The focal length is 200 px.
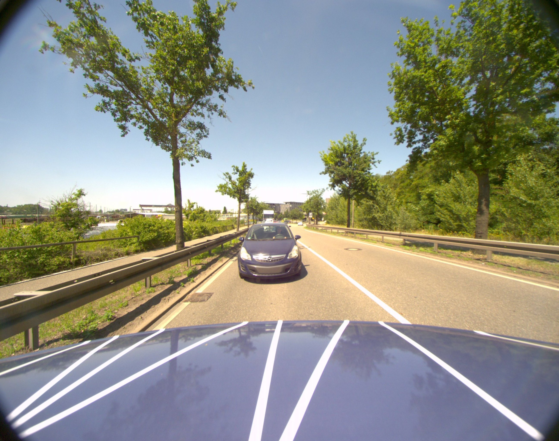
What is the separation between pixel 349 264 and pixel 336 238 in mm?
9566

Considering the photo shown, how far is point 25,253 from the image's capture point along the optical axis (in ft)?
16.4

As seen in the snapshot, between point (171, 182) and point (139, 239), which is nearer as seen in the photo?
point (171, 182)

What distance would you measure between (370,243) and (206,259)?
377 inches

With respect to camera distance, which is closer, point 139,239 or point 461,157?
point 461,157

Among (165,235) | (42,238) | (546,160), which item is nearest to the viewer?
(42,238)

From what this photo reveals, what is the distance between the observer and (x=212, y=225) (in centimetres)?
2226

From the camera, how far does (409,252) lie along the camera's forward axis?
865 centimetres

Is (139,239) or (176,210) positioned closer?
(176,210)

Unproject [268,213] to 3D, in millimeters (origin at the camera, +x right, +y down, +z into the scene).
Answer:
(-2783, -2064, 45233)

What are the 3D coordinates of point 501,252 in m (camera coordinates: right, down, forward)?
(6.19, 0.85, 5.50)

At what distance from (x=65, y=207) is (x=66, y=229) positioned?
225cm

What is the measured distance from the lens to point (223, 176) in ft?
54.5

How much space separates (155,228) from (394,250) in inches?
489

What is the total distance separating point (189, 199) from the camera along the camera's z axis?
24.5 metres

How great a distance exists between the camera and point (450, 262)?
670 centimetres

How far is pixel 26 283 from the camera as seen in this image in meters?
5.01

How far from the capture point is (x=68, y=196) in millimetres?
12868

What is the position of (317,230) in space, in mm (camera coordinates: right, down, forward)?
(5279, 1115, 28245)

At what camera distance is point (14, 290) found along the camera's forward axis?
4.66 meters

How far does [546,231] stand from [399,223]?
10.3 m

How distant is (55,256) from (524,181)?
2179 centimetres

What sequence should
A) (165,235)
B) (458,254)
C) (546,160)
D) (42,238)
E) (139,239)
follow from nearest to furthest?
1. (42,238)
2. (458,254)
3. (139,239)
4. (165,235)
5. (546,160)
